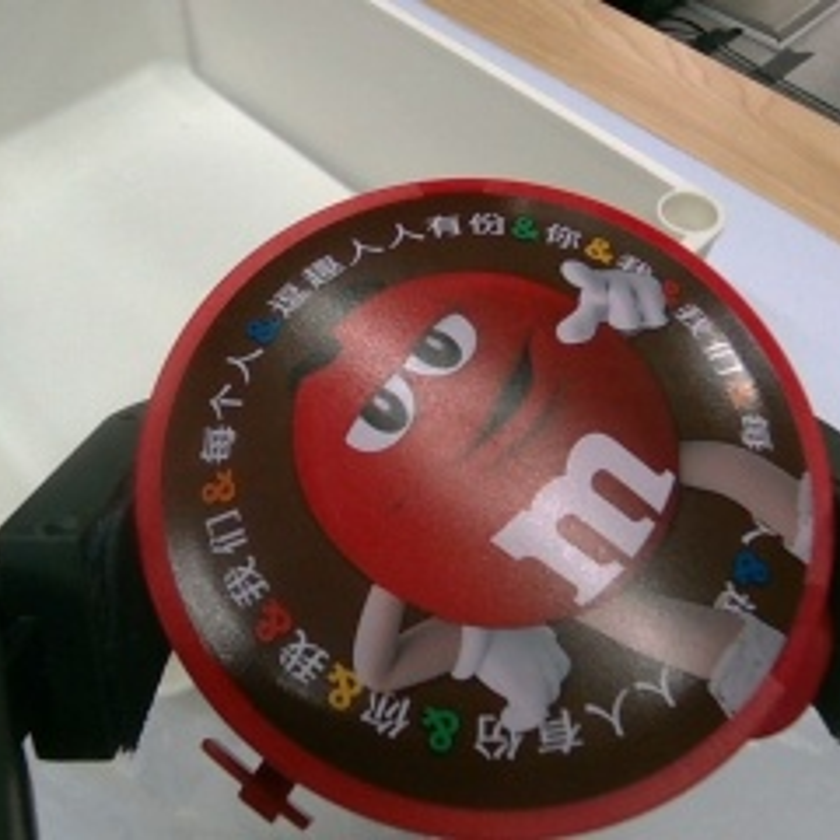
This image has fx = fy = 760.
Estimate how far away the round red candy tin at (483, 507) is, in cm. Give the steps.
Actual span ≈ 6.6 cm
Endpoints: (138, 507), (831, 507)
Span in the image = 831 - 138 = 693 px
Distance = focal length · actual span / span in the image = 760 · 6.6 / 693 = 7.2 cm
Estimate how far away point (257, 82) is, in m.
0.348
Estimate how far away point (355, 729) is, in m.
0.065
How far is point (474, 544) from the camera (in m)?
0.074
